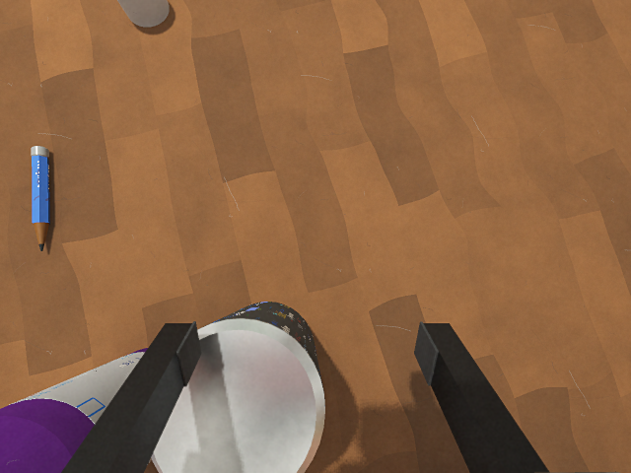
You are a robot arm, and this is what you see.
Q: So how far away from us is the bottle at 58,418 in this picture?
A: roughly 11.6 centimeters
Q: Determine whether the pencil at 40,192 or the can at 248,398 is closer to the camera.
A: the can
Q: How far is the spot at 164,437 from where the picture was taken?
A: roughly 11.3 centimeters
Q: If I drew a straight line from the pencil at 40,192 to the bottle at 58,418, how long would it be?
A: roughly 18.9 centimeters
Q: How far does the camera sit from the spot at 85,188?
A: roughly 23.6 centimeters
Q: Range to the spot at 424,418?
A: roughly 22.1 centimeters
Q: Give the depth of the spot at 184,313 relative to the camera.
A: roughly 22.5 centimeters
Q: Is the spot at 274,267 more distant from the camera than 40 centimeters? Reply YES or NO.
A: NO
